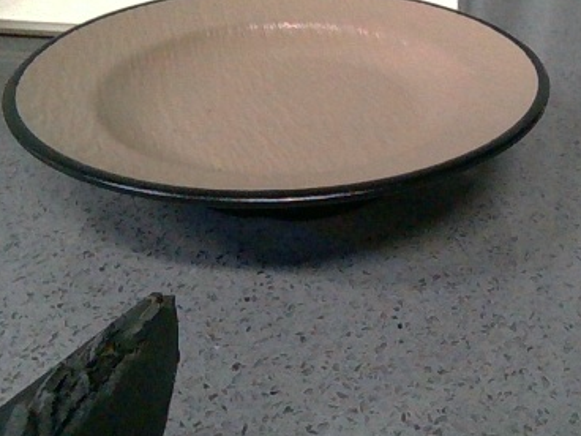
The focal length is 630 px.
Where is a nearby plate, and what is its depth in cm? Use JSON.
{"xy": [273, 87], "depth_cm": 31.3}
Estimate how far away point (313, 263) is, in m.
0.231
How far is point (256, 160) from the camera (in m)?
0.251
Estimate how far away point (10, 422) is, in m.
0.069
